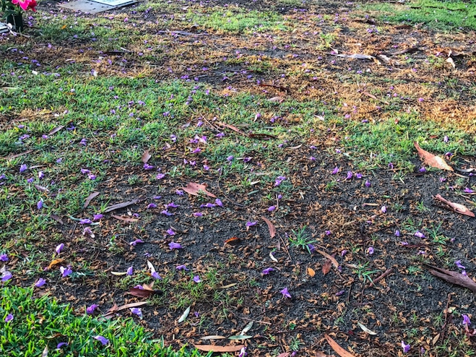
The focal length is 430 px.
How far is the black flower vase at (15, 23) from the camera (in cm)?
474.6
